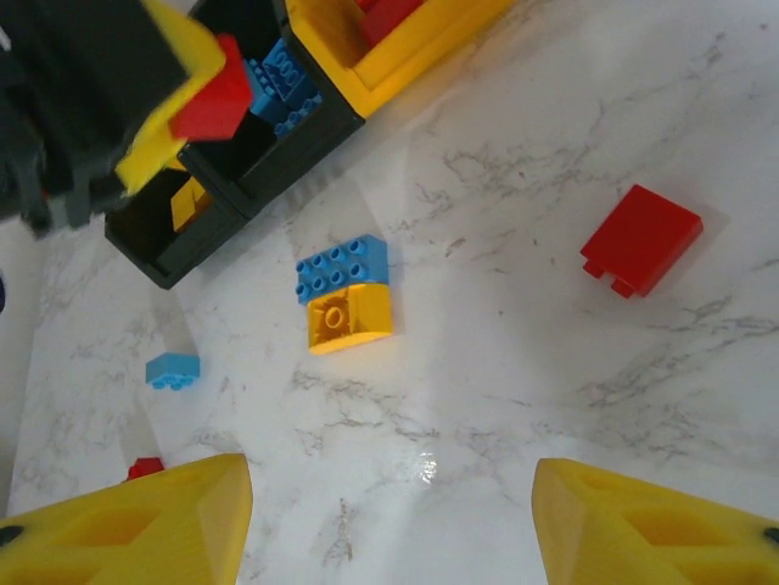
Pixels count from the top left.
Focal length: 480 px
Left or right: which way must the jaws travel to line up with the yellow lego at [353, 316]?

Left

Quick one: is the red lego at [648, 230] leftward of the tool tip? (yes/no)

No

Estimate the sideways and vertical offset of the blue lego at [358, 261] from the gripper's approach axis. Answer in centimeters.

Left: 2.2 cm, down: 3.2 cm

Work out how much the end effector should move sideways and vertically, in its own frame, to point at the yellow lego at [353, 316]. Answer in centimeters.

Left: 2.4 cm, down: 5.8 cm

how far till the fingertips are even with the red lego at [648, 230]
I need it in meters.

~0.128 m

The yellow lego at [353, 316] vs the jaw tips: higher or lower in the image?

Higher

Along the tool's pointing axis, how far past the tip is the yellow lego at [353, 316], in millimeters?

~185 mm

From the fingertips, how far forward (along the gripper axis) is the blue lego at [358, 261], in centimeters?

~20.9 cm

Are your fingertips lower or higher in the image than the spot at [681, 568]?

Higher

